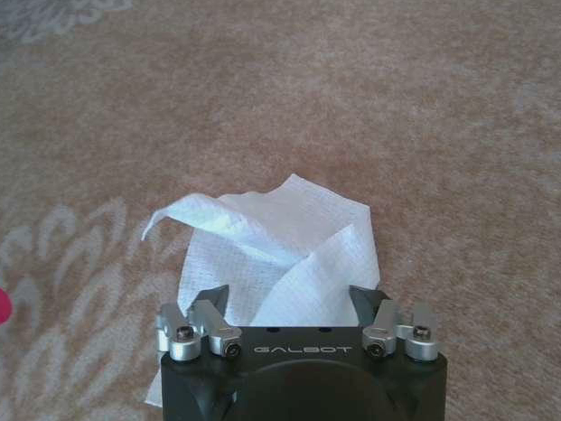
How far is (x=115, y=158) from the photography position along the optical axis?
328 millimetres

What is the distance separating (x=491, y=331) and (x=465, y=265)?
4.1 centimetres

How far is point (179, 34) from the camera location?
0.42 metres

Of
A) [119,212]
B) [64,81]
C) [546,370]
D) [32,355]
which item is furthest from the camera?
[64,81]

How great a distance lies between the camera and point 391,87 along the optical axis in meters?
0.31

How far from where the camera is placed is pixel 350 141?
28.9 centimetres

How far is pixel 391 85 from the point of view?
31.2cm

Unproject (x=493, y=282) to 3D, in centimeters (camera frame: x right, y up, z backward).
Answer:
(13.0, -4.4, -21.6)

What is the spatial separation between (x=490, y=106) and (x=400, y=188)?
0.346 feet

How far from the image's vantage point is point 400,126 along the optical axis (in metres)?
0.29

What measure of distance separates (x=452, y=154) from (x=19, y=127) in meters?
0.43

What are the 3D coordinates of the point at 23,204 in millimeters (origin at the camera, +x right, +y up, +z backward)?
(-238, 6, -319)

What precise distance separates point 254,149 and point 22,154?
0.25 metres

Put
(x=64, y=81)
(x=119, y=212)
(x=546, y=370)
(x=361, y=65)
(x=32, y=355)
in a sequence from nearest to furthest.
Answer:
(x=546, y=370)
(x=32, y=355)
(x=119, y=212)
(x=361, y=65)
(x=64, y=81)

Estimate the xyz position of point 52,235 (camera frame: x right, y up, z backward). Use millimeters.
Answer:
(-196, -21, -297)

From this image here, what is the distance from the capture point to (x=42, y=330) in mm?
254

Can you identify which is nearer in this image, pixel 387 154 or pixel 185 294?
pixel 185 294

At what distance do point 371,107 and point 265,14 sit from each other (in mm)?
197

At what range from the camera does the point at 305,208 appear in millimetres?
248

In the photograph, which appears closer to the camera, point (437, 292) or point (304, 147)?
point (437, 292)

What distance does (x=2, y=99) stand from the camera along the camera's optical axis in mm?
413

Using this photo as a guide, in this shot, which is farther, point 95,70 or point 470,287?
point 95,70

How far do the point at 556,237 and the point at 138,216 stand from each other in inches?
11.73
